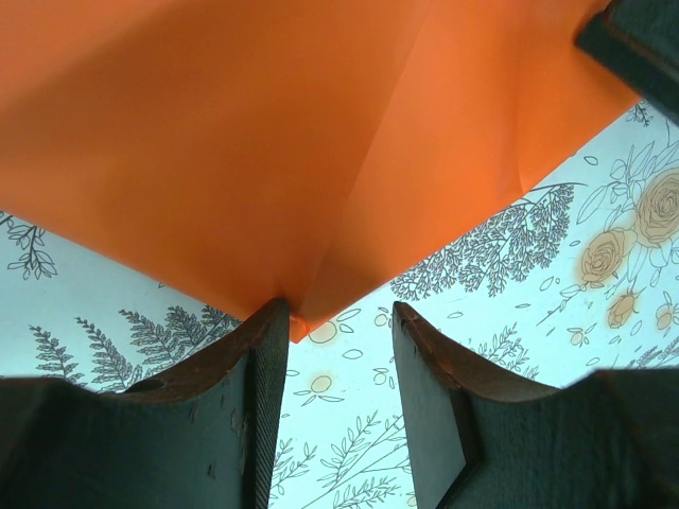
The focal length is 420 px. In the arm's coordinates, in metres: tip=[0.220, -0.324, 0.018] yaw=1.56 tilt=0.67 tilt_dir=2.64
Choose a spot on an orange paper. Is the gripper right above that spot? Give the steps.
Orange paper: pixel (253, 151)
Spot straight below the gripper: (331, 299)
Gap right in the picture: about -0.027 m
Gap up in the picture: about 0.055 m
Picture right, in the arm's axes = (cos(yaw), sin(yaw)) = (cos(1.56), sin(1.56)) = (0.011, 1.000)
Picture up, in the arm's axes = (-sin(yaw), cos(yaw)) = (-1.000, 0.011)
Move = gap right * picture right + gap up * picture up = -0.027 * (0.011, 1.000) + 0.055 * (-1.000, 0.011) = (-0.055, -0.026) m
Target = tip + move = (0.220, -0.324) + (-0.055, -0.026) = (0.165, -0.350) m
Length of the move = sqrt((-0.055)^2 + (-0.026)^2) = 0.061 m
Lined up (within 0.02 m)? 0.061 >= 0.02, so no
